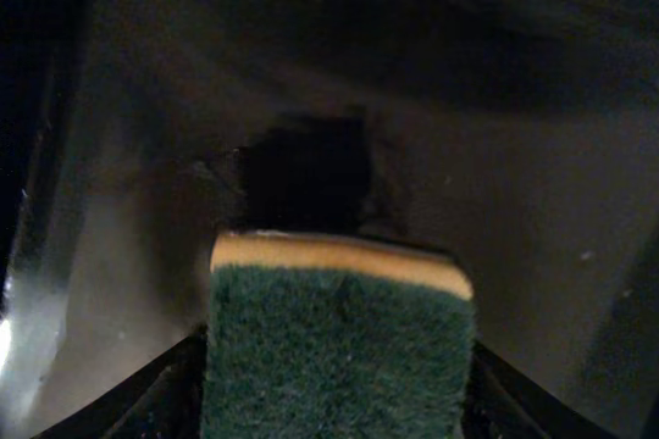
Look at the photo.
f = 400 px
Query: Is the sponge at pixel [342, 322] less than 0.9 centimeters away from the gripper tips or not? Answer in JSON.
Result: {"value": false}
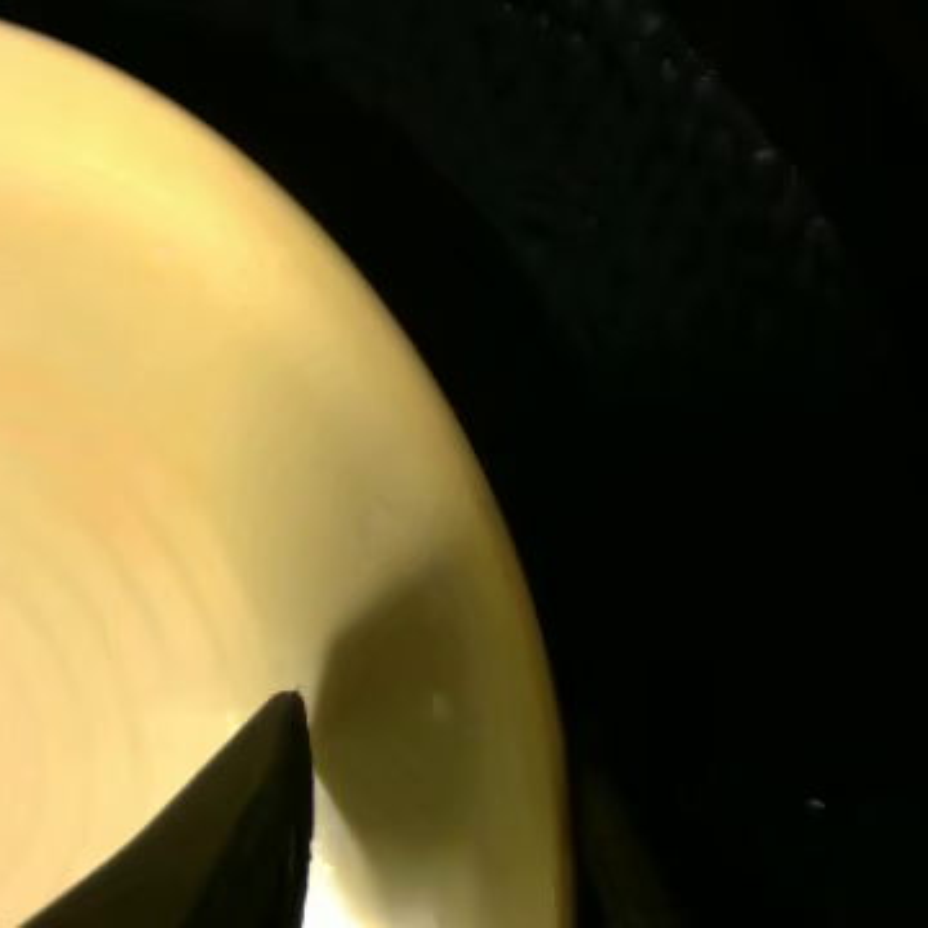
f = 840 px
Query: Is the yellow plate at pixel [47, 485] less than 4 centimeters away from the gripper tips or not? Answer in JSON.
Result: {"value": false}
